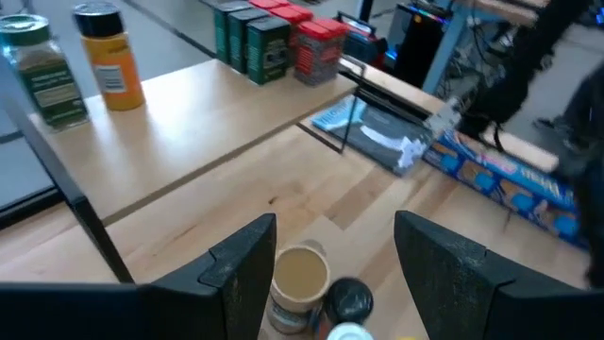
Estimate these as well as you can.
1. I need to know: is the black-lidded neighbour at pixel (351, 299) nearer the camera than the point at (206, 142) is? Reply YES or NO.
YES
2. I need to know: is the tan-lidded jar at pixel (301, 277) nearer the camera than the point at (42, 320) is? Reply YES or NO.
NO
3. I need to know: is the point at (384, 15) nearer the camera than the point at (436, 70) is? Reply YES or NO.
NO
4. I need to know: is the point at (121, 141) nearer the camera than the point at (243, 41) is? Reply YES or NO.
YES
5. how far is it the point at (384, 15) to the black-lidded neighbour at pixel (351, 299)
397.2 centimetres
